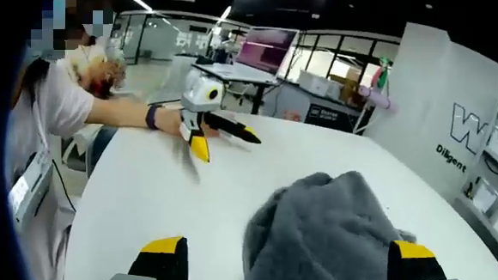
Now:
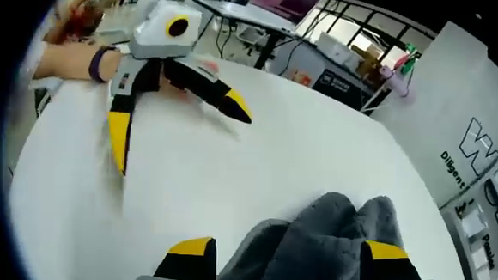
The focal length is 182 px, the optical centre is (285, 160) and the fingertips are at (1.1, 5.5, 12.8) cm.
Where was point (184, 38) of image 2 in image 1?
[216, 99]
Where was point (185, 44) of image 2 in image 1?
[216, 103]
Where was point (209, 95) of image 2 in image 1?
[234, 131]
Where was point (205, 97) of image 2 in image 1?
[233, 132]
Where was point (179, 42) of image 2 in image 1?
[214, 102]
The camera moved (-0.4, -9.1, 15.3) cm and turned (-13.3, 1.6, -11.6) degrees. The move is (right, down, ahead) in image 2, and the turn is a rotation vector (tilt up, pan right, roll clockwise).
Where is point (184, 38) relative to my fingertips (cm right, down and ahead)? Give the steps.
Match in image 1: (216, 99)
Lens distortion: too large to triangulate
Depth by eye ≈ 14.1 cm
Right of the camera ≈ -11.0 cm
Down from the camera ≈ -13.3 cm
Offset = (right, down, depth) - fingertips = (-11.0, -13.3, 14.1) - (1.1, 5.5, 12.8) = (-12.1, -18.8, 1.3) cm
Between the fingers? no
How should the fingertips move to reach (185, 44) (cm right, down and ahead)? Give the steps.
Match in image 1: (216, 103)
Lens distortion: too large to triangulate
Depth by eye ≈ 15.2 cm
Right of the camera ≈ -11.3 cm
Down from the camera ≈ -13.3 cm
Offset = (right, down, depth) - fingertips = (-11.3, -13.3, 15.2) - (1.1, 5.5, 12.8) = (-12.4, -18.8, 2.4) cm
Between the fingers? no
